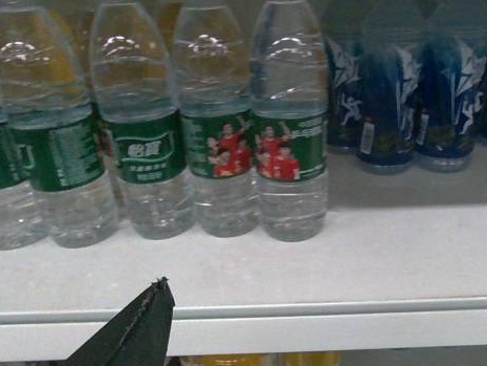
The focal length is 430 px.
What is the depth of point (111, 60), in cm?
31.0
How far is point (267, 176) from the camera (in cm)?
35.1
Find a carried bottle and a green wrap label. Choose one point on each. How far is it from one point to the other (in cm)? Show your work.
Carried bottle: pixel (289, 67), depth ≈ 31.0 cm
Green wrap label: pixel (147, 149), depth ≈ 33.9 cm
Gap in the image plane ≈ 12.8 cm
Depth gap = 33.9 - 31.0 = 2.9 cm
Total distance = √(gap in the image plane² + depth gap²) = √(12.8² + 2.9²) = 13.1 cm
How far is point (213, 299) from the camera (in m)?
0.320
